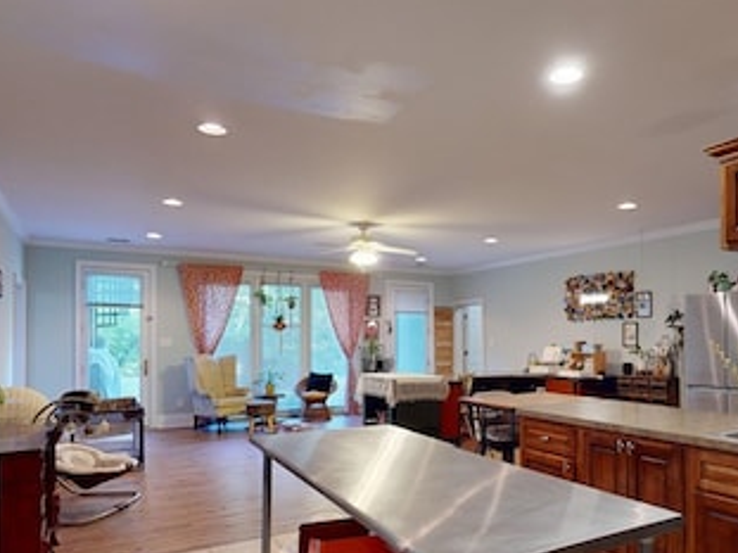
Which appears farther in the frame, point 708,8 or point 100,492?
point 100,492

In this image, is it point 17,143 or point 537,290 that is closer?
point 17,143

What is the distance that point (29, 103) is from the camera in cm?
347

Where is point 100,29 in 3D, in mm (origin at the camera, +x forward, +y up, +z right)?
(2645, 997, -1081)

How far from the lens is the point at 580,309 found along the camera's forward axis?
777cm

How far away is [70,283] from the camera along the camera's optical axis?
822 centimetres

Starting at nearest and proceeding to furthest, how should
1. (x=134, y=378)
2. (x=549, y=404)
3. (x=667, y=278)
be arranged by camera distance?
(x=549, y=404) → (x=667, y=278) → (x=134, y=378)

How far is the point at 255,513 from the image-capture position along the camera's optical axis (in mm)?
4116

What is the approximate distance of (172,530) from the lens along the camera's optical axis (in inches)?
151

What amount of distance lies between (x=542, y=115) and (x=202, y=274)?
6.47 m

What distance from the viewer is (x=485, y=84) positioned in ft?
9.68

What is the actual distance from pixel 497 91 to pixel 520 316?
21.0 ft

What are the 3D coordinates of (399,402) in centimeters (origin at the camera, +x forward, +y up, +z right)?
(625, -142, 37)

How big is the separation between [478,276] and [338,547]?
27.7 feet

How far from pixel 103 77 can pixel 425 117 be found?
1.65m

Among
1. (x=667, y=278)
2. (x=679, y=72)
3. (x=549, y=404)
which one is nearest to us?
(x=679, y=72)

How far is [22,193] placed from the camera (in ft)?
18.2

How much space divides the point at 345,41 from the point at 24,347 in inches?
273

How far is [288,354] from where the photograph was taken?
30.7ft

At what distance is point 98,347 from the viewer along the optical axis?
8.31 m

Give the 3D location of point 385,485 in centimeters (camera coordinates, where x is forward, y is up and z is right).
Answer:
(168, -64, 6)

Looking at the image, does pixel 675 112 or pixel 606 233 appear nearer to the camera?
pixel 675 112

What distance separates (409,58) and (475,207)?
9.84 ft
